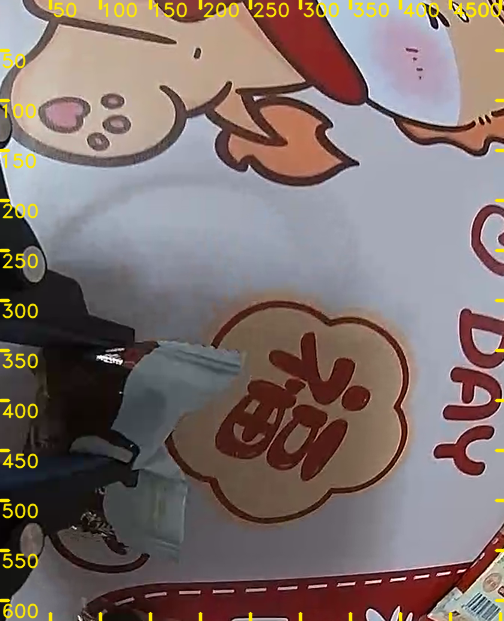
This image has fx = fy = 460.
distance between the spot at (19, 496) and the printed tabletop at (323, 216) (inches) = 5.0
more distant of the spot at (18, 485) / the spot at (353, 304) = spot at (353, 304)
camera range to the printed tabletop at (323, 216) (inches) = 6.2
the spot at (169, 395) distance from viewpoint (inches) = 4.6
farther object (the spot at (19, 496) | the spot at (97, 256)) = spot at (97, 256)
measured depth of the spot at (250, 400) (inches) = 6.0
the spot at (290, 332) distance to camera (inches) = 6.1
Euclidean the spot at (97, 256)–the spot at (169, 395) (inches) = 2.1
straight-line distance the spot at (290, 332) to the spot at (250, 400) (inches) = 1.0
